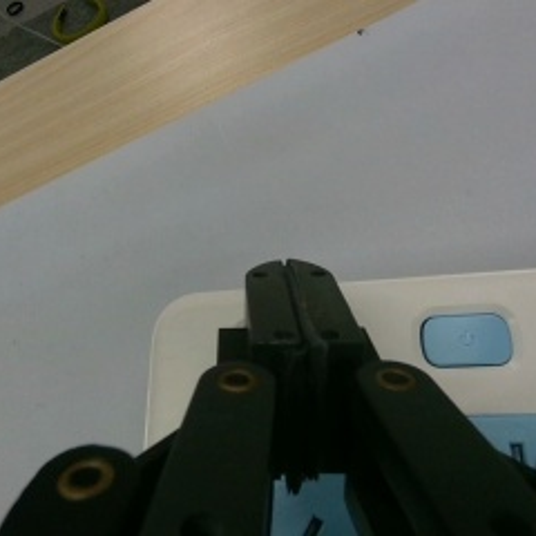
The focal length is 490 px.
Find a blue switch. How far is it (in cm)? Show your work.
Pixel: (467, 338)
Endpoints: (420, 342), (510, 337)
Apparent size = sqrt((510 - 420)^2 + (342 - 337)^2) = 90 px
Physical size ≈ 1.8 cm
Distance from the camera = focal length * physical size / apparent size = 490 * 1.8 / 90 = 9.8 cm
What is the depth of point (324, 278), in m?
0.098
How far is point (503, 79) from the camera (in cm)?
15.9
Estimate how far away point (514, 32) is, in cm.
16.4
